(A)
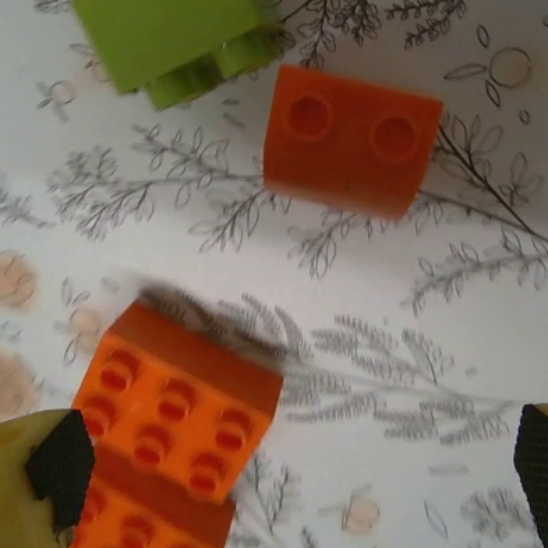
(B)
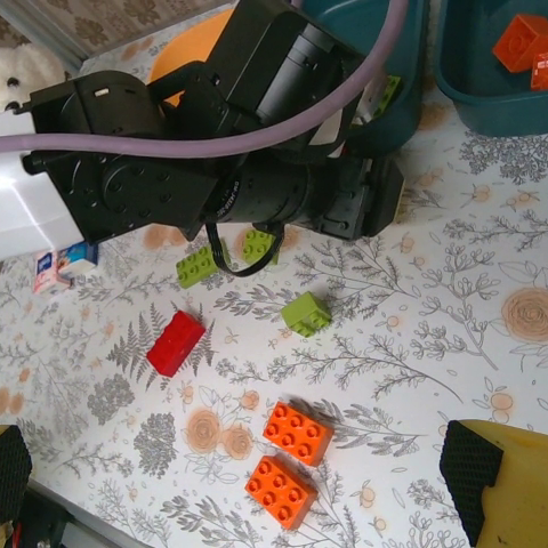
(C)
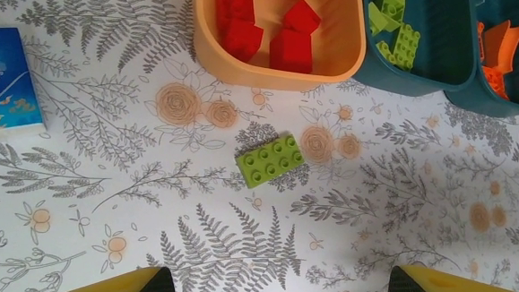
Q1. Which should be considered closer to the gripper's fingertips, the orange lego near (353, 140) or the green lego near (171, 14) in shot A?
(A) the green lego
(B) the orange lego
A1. B

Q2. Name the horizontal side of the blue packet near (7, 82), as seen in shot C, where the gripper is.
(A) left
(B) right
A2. B

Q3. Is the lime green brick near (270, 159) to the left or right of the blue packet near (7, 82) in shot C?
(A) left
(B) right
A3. B

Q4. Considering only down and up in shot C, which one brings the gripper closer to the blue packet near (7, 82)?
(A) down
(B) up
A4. B

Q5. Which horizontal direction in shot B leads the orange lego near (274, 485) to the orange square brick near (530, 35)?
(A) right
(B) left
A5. A

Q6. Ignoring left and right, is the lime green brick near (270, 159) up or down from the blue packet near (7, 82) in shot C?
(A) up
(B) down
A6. B

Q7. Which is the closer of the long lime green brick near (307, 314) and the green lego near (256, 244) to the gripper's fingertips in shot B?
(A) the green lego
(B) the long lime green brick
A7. B

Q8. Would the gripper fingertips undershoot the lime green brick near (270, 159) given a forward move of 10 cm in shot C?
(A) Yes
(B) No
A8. A

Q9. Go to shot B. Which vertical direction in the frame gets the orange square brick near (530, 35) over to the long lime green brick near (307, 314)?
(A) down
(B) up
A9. A

